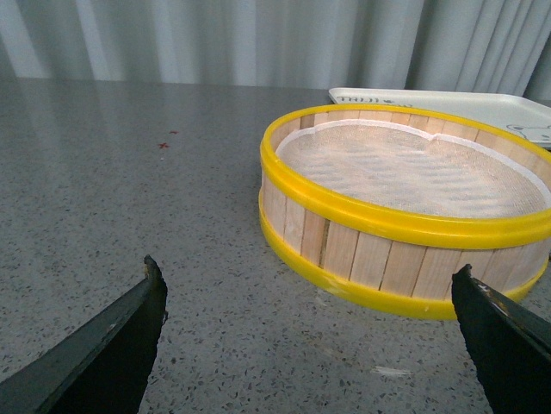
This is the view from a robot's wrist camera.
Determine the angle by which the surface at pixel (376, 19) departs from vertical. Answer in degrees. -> 7
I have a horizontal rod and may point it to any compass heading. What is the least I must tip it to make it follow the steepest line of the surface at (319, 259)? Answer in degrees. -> 88
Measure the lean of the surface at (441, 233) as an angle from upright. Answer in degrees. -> 22
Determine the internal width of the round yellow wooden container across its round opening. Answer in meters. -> 0.214
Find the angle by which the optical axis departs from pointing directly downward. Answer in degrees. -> 59
